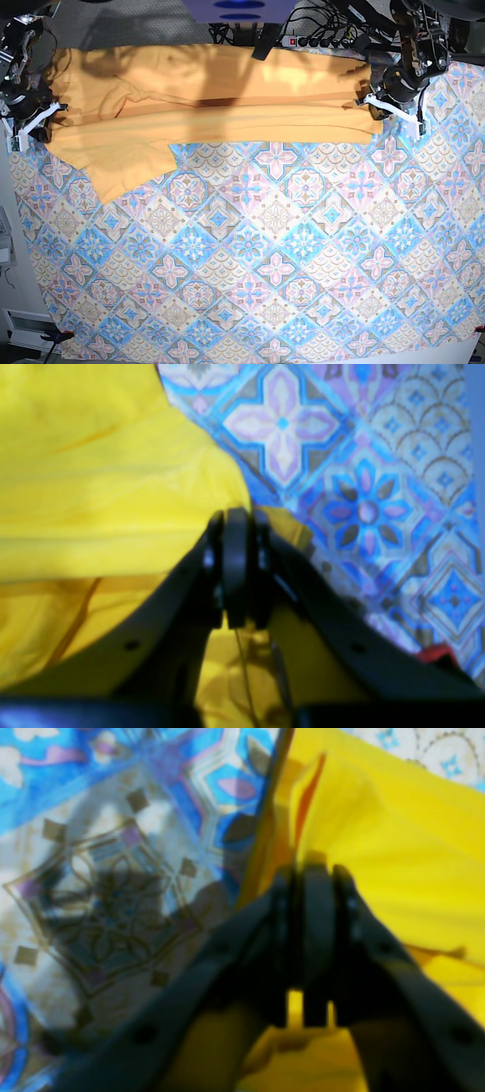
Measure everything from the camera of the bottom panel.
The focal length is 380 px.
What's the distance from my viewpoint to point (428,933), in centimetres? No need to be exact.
17 cm
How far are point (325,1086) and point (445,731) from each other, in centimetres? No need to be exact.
18 cm
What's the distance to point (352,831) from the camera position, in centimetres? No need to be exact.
15 cm
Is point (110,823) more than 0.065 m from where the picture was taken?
yes
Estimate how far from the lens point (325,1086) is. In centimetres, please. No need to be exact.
18 cm
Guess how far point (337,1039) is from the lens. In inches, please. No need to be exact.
7 in
